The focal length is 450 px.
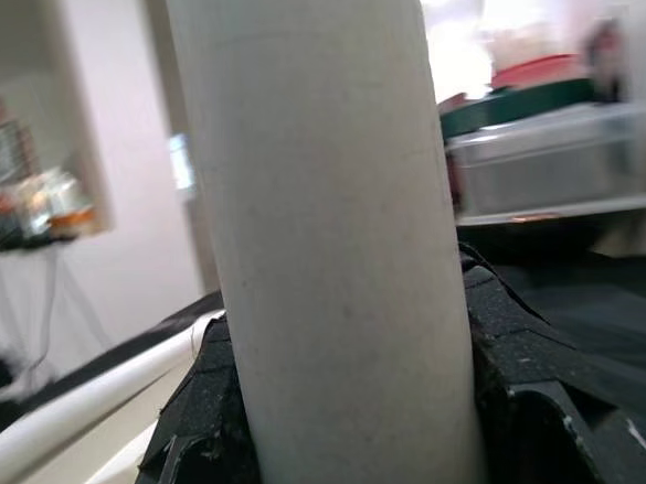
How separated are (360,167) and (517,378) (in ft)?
0.112

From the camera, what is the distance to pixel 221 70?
57 millimetres

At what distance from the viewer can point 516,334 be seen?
0.066m

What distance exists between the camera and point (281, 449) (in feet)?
0.201

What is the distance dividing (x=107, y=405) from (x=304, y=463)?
1.290 feet

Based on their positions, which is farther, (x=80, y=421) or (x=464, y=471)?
(x=80, y=421)

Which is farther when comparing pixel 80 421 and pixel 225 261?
pixel 80 421

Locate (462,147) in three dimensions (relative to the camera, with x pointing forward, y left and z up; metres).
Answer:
(0.773, -0.238, 0.163)

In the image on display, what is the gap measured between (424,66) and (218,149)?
3.0cm

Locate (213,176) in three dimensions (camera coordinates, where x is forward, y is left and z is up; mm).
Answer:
(60, 15, 9)

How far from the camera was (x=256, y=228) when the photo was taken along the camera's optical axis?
2.25 inches

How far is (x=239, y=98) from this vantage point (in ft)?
0.183

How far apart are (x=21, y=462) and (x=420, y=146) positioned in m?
0.365

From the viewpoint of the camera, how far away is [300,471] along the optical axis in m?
0.060

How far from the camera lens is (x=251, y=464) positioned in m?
0.064

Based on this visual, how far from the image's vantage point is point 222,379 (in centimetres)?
6.8

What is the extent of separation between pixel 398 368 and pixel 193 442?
1.11 inches

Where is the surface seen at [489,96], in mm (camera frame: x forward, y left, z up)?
(813, -300, 263)

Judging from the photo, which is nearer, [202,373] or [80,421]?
[202,373]

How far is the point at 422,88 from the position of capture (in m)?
0.060

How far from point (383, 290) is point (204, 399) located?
0.101ft
